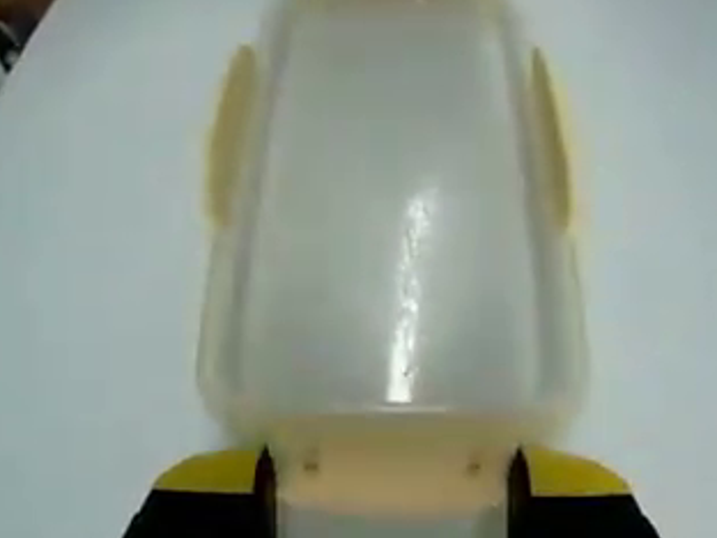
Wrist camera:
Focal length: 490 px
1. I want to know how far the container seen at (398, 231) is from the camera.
14 cm
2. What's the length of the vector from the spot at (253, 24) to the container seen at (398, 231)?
12 cm
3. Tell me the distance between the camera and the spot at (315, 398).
13 cm
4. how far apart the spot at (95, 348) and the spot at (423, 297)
11 cm
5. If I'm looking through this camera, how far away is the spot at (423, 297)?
14 cm
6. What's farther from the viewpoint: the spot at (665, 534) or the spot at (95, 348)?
The spot at (95, 348)
